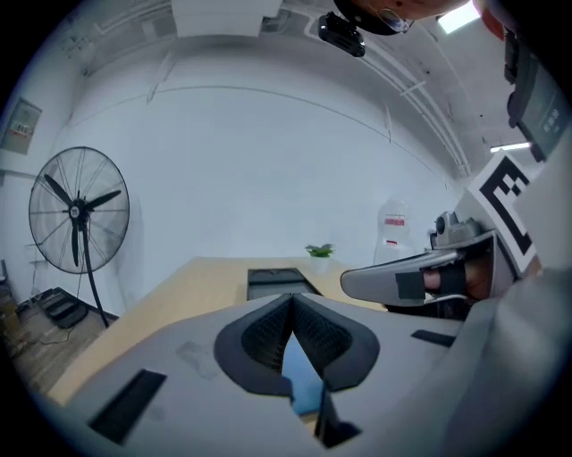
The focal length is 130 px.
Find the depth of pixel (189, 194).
approx. 76.9 cm
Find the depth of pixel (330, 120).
approx. 102.3 cm
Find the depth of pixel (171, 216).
approx. 74.2 cm
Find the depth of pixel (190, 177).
approx. 76.1 cm
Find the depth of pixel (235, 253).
approx. 88.9 cm
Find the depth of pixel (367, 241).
approx. 120.8 cm
